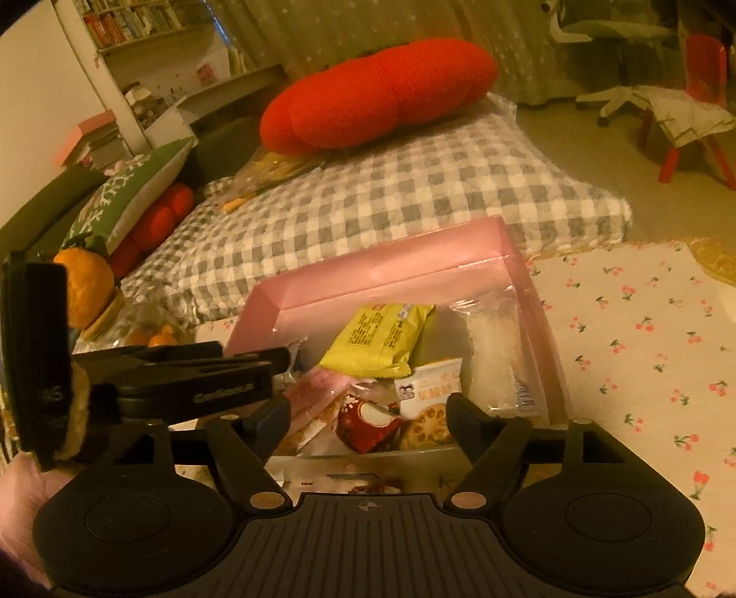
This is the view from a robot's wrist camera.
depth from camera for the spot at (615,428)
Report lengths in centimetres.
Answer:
Roughly 15.8 cm.
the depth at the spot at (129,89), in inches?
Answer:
Depth: 38.8 in.
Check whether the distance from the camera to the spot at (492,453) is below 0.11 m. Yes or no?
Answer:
yes
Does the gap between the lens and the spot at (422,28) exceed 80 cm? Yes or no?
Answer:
yes
